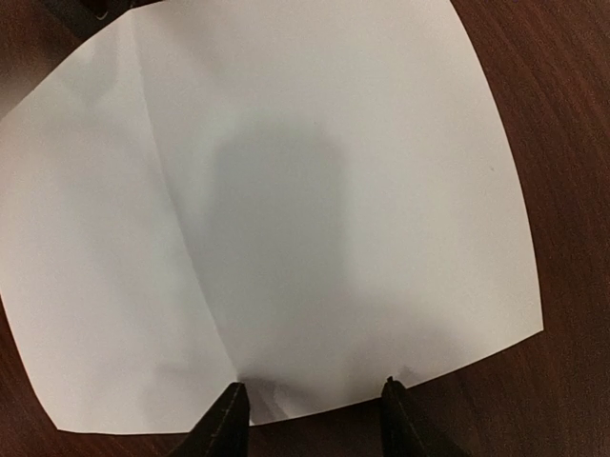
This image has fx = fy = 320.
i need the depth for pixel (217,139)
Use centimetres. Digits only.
9.0

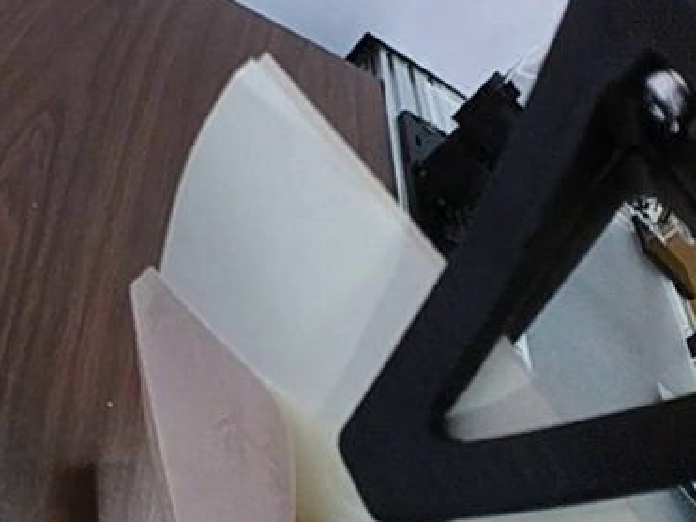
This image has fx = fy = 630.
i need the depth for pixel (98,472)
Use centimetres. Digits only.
25.9

